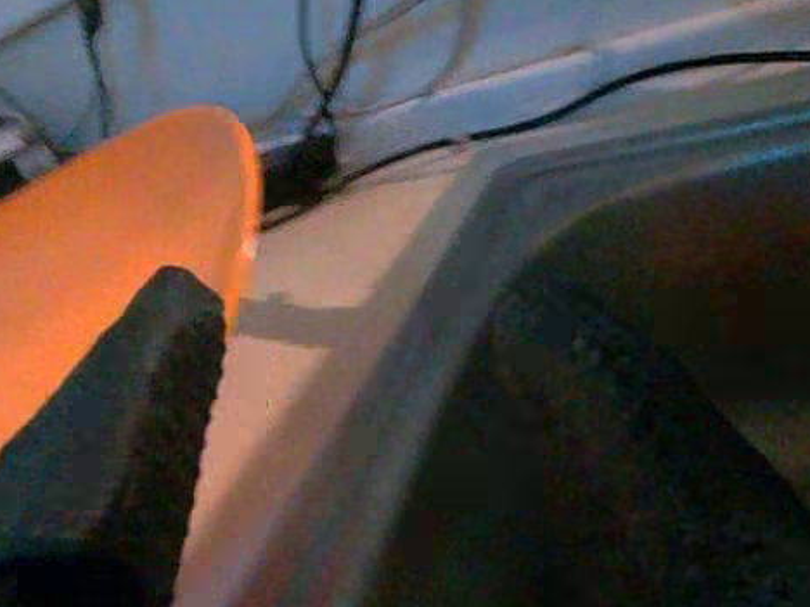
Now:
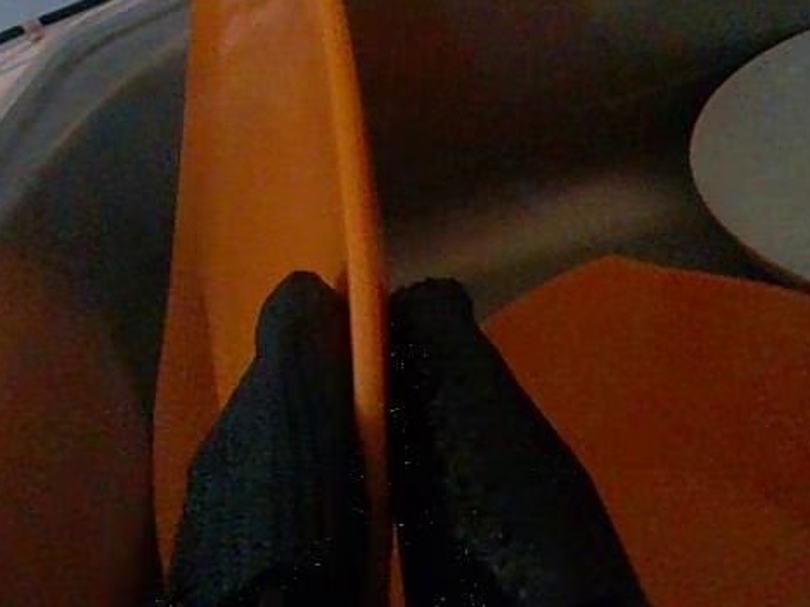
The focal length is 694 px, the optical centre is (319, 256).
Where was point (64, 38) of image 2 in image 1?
[495, 159]
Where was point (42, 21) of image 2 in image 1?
[471, 137]
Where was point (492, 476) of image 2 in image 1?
on the gripper
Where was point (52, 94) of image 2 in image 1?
[499, 212]
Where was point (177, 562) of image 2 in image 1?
on the gripper
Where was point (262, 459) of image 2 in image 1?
on the gripper
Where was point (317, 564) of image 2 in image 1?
on the gripper
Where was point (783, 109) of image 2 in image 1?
out of view
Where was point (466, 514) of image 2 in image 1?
on the gripper
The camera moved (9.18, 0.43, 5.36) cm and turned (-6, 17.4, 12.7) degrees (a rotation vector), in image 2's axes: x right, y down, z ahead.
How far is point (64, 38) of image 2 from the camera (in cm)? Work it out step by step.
Same point in image 1: (495, 159)
Lens distortion: small
Corrected for the turn = (495, 159) rotated by (6, -17.4, -12.7) degrees = (250, 74)
Parallax in x = 250 − 64 = 186 px
Pixels from centre = 250 − 319 = -69 px
Depth = (focal length × move right − pixels from centre × move ahead) / parallax = (694 × 9.18 − (-69) × 5.36) / 186 = (6370.92 − (-369.84)) / 186 = 6740.76 / 186 = 36.2 cm
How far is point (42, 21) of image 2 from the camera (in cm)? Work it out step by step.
Same point in image 1: (471, 137)
Lens distortion: small
Corrected for the turn = (471, 137) rotated by (6, -17.4, -12.7) degrees = (222, 55)
Parallax in x = 222 − 42 = 180 px
Pixels from centre = 222 − 319 = -97 px
Depth = (focal length × move right − pixels from centre × move ahead) / parallax = (694 × 9.18 − (-97) × 5.36) / 180 = (6370.92 − (-519.92)) / 180 = 6890.84 / 180 = 38.3 cm
